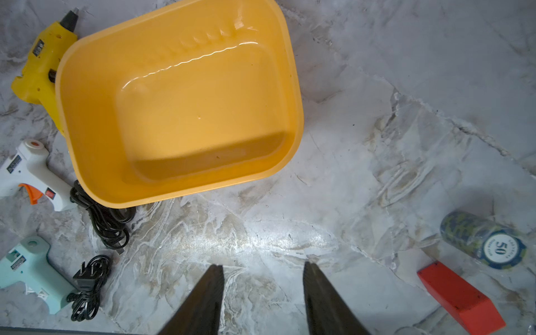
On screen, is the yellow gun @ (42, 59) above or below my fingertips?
In the photo, the yellow gun @ (42, 59) is above the fingertips.
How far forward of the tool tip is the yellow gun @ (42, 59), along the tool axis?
20.3 centimetres in the pointing direction.
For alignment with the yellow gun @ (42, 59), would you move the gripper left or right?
Left for the yellow gun @ (42, 59).
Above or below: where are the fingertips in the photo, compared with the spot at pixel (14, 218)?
In the photo, the fingertips are below the spot at pixel (14, 218).
